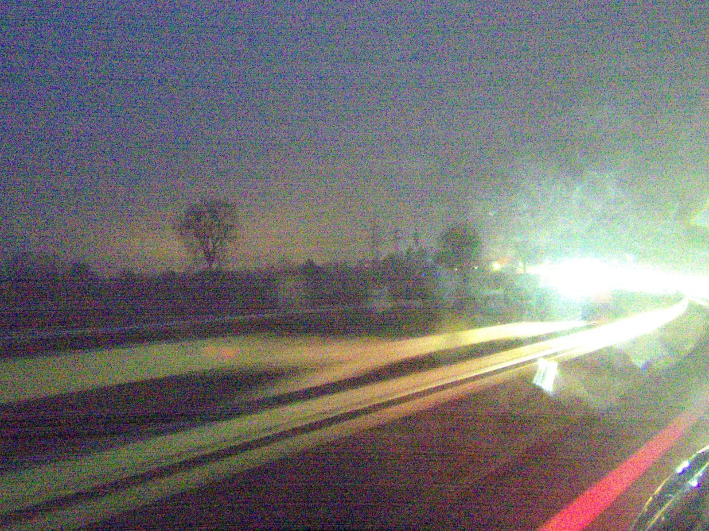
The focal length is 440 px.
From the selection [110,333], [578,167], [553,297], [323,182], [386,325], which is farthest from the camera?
[553,297]

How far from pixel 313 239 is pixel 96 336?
593 centimetres

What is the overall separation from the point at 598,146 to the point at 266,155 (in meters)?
1.73

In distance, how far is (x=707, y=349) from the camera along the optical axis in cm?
885

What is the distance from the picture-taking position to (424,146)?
2539mm

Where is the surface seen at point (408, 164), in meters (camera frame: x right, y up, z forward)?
(0.29, 0.52, 2.38)

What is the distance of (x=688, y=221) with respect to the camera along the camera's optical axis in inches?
3136

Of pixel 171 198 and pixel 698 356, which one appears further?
pixel 698 356

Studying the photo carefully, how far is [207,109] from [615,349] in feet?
32.8

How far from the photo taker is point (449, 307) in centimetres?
1282

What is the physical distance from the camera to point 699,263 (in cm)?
7708

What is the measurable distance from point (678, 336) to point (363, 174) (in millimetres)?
9496

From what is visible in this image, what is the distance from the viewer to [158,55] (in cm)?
109

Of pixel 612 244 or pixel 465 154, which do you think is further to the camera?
pixel 612 244

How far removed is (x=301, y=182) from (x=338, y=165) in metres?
0.37

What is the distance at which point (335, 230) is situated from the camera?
8.50 feet

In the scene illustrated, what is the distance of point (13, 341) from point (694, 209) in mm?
98312

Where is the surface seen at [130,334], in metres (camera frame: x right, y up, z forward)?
(-3.73, -1.11, 7.13)

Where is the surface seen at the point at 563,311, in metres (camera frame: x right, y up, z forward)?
(7.33, -1.55, 15.95)

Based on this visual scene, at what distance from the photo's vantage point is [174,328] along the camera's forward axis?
25.5ft

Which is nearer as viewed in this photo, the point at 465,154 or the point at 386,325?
the point at 465,154

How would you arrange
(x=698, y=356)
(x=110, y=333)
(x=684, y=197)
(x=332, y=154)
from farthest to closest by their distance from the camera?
1. (x=684, y=197)
2. (x=698, y=356)
3. (x=110, y=333)
4. (x=332, y=154)

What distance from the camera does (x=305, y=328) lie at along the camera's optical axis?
887 cm
